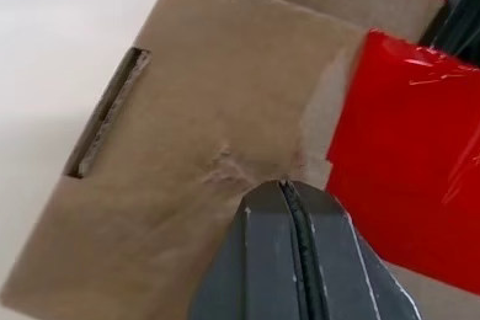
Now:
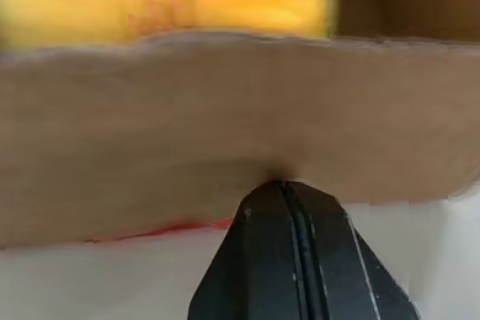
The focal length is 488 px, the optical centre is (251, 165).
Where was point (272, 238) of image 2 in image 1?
on the gripper
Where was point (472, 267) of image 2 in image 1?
out of view
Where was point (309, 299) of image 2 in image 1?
on the gripper
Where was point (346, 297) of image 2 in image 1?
on the gripper
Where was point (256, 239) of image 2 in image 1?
on the gripper
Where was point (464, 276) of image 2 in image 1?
out of view
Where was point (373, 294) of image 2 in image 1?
on the gripper
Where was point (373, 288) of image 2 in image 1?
on the gripper
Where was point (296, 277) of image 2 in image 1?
on the gripper
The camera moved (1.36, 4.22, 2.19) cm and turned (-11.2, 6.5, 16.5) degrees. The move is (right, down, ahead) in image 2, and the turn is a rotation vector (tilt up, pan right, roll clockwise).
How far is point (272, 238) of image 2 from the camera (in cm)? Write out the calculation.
Same point in image 1: it moves with the camera, so can't triangulate
Depth ≈ 6.9 cm
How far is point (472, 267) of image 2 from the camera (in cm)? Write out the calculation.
Same point in image 1: out of view, so can't triangulate
Depth ≈ 12.8 cm
